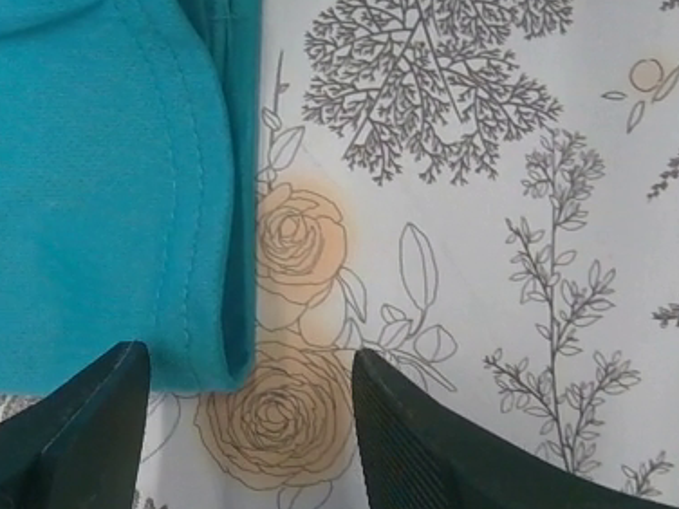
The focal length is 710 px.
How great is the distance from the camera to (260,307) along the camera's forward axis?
170 millimetres

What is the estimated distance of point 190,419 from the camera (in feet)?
0.558

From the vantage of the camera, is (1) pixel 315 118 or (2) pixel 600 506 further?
(1) pixel 315 118

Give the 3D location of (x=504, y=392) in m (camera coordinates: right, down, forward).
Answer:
(0.039, 0.033, 0.172)

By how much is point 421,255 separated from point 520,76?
0.155ft

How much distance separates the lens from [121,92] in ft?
0.540

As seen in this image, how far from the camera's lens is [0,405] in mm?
168

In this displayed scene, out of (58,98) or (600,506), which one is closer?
(600,506)

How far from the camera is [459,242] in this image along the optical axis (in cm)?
17.2

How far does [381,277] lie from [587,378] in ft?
0.176

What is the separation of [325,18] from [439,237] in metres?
0.058

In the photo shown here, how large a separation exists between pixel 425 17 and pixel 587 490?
0.122 meters

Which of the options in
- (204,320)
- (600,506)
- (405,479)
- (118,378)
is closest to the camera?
(600,506)

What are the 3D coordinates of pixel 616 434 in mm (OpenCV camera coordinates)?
(65, 42, 173)

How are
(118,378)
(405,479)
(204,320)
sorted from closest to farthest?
(405,479)
(118,378)
(204,320)

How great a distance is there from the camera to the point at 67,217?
0.543 feet

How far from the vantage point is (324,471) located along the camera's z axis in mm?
171

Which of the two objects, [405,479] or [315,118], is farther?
[315,118]

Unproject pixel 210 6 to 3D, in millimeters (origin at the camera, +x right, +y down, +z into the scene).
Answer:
(-30, -58, 165)

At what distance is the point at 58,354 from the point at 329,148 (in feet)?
0.271

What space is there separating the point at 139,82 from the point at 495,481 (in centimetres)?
12.5

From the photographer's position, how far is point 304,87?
0.170 m

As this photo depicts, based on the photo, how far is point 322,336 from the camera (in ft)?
0.560
